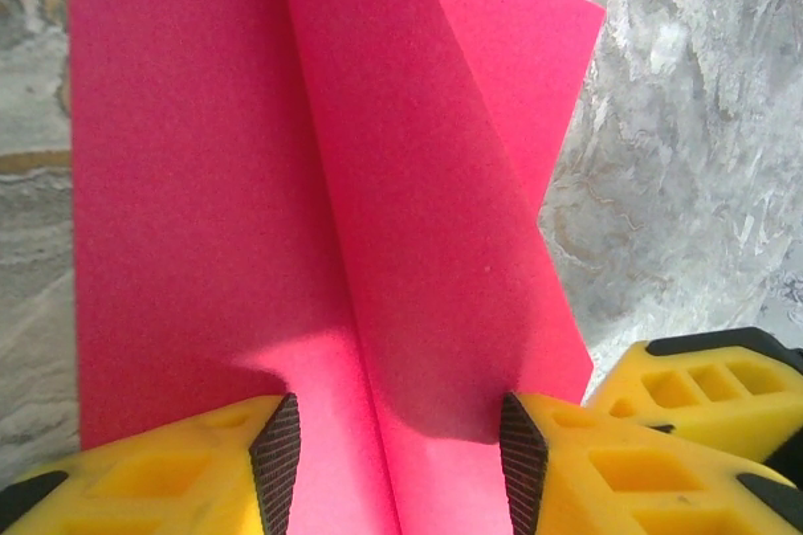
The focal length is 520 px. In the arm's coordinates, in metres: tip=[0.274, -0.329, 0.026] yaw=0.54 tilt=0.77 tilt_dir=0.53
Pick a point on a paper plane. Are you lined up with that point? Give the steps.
Paper plane: at (212, 172)
Spot straight below the gripper: (391, 415)
Error right in the picture ≈ -0.022 m
Error up in the picture ≈ 0.049 m
Picture right, in the arm's axes = (cos(yaw), sin(yaw)) = (cos(0.54), sin(0.54)) = (0.858, 0.514)
Picture up, in the arm's axes = (-sin(yaw), cos(yaw)) = (-0.514, 0.858)
Move = error right × picture right + error up × picture up = -0.022 × (0.858, 0.514) + 0.049 × (-0.514, 0.858) = (-0.044, 0.031) m
Target = tip + move = (0.274, -0.329) + (-0.044, 0.031) = (0.230, -0.298) m
Distance to move = √((-0.044)² + 0.031²) = 0.054 m
Lined up (within 0.02 m)? 0.054 ≥ 0.02, so no
